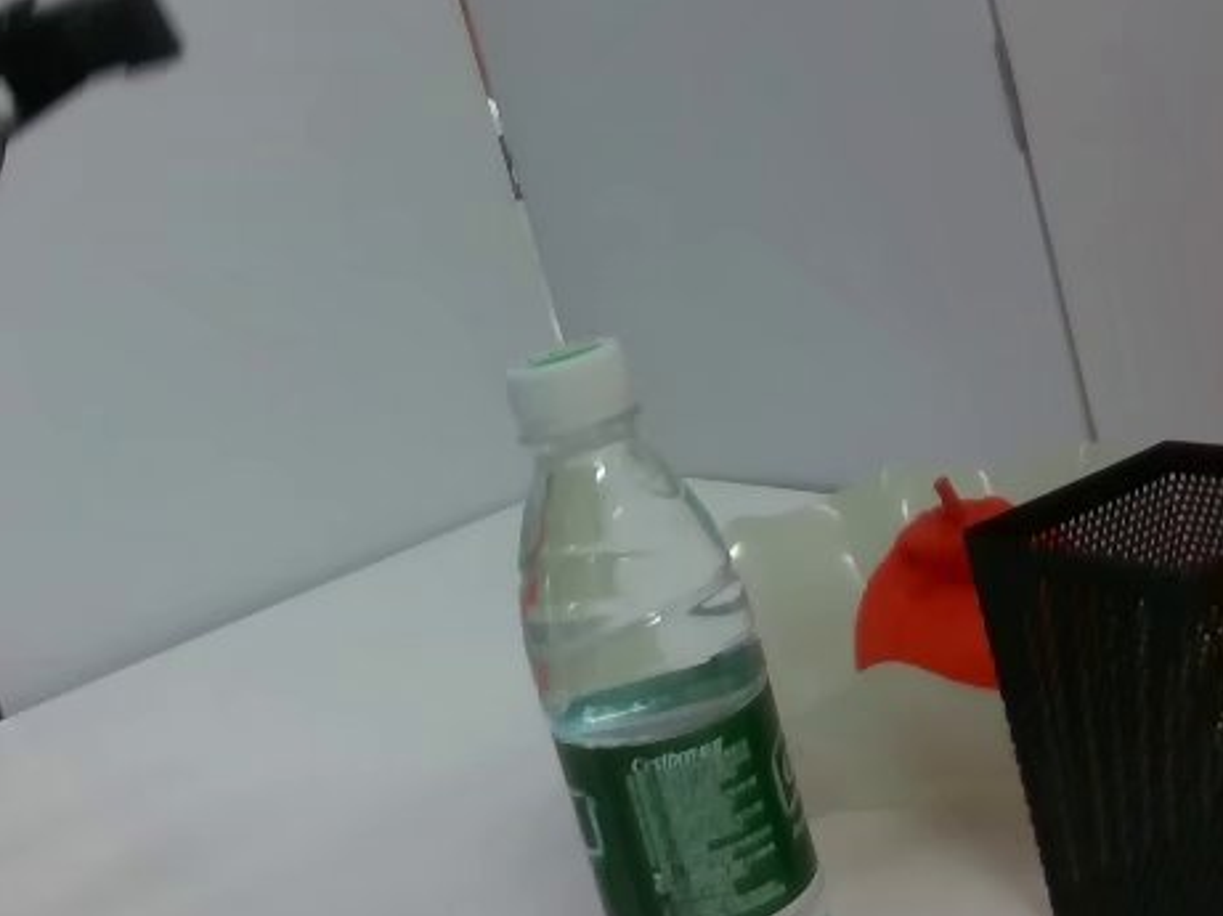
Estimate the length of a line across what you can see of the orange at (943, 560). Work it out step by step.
Real span: about 6.2 cm
Opposite edges: (924, 671), (955, 493)
Span in the image = sqrt((955 - 924)^2 + (671 - 493)^2) = 181 px
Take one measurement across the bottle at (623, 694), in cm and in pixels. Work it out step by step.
Real span: about 5.8 cm
Opposite edges: (545, 716), (762, 655)
Span in the image = sqrt((762 - 545)^2 + (716 - 655)^2) = 225 px
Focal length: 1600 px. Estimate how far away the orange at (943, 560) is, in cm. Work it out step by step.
Distance from the camera = focal length * real span / span in the image = 1600 * 6.2 / 181 = 54.8 cm
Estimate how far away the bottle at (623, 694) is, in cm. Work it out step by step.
Distance from the camera = focal length * real span / span in the image = 1600 * 5.8 / 225 = 41.2 cm
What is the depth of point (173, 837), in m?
0.66
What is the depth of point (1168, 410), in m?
0.65
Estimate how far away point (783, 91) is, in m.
0.78
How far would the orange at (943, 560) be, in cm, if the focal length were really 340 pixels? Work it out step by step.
Distance from the camera = focal length * real span / span in the image = 340 * 6.2 / 181 = 11.6 cm
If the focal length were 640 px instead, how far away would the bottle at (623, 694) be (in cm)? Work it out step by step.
Distance from the camera = focal length * real span / span in the image = 640 * 5.8 / 225 = 16.5 cm
